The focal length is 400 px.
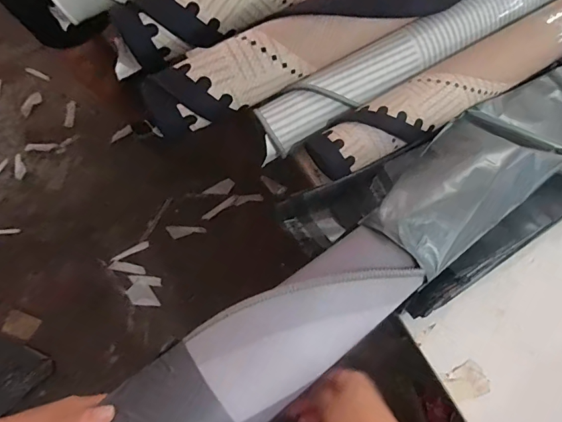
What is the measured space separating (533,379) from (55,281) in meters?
1.615

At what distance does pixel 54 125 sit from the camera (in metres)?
1.957

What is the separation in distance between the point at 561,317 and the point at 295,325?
389 mm

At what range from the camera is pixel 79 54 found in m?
1.948

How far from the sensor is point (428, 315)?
52.3 centimetres

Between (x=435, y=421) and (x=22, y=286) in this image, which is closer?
(x=435, y=421)

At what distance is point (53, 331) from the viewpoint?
154.8 centimetres

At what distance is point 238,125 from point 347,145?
1084mm

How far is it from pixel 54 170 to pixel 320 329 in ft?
5.794

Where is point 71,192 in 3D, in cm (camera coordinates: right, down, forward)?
(-83.8, -7.5, 180.6)

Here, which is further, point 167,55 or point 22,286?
point 22,286

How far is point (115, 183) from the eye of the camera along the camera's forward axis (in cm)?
176.2

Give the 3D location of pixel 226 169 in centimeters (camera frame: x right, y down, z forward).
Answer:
(-19.7, -16.2, 160.3)

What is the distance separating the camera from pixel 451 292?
0.513m

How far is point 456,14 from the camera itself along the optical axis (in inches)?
24.70

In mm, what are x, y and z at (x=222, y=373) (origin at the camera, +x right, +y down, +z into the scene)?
(-49, 146, 370)

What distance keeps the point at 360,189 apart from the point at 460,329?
0.801 feet

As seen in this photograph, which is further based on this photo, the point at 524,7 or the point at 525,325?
the point at 524,7

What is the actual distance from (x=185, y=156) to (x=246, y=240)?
0.413 m

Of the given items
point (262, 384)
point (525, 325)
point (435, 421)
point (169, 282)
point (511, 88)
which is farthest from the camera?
point (169, 282)

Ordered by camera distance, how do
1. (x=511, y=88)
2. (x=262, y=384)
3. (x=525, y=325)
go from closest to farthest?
(x=262, y=384) < (x=525, y=325) < (x=511, y=88)

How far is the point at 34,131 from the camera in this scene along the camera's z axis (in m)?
1.908

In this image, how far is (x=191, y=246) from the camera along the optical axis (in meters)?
1.571
